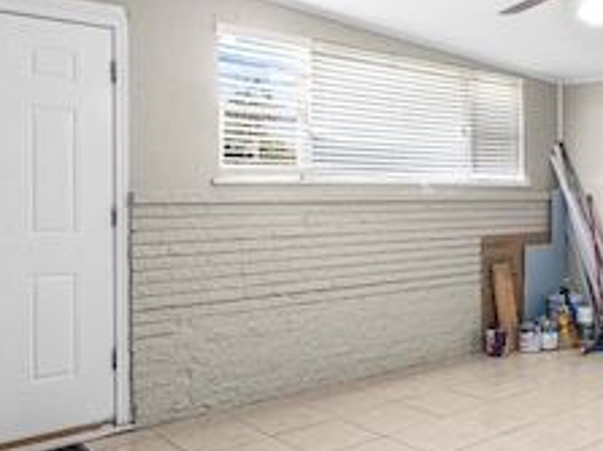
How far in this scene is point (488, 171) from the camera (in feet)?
20.5

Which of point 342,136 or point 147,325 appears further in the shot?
point 342,136

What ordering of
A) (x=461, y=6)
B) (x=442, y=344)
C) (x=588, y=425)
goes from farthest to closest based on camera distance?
(x=442, y=344) > (x=461, y=6) > (x=588, y=425)

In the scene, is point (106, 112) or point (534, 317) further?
point (534, 317)

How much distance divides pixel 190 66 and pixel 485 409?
2.76 meters

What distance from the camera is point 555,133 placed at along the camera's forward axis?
6.62m

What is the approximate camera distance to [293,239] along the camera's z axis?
497 cm

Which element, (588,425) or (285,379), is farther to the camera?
(285,379)

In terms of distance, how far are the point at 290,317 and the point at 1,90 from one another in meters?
2.08

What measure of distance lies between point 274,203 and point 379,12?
147cm

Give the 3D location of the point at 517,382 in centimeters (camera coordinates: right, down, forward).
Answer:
(156, 113, 494)

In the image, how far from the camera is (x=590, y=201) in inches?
249

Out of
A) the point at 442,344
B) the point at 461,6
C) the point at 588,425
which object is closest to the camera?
the point at 588,425

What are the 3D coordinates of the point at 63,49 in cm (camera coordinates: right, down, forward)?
(-119, -91, 427)

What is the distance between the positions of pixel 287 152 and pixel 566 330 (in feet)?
9.69

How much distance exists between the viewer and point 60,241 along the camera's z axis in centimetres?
424

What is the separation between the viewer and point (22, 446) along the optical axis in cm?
410

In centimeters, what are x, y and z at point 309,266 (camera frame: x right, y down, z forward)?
(10, 29, 503)

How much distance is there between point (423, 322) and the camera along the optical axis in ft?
18.4

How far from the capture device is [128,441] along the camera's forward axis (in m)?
4.18

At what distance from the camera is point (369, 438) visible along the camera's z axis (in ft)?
12.8

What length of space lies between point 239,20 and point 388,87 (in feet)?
4.26

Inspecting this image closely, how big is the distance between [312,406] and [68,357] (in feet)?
4.66
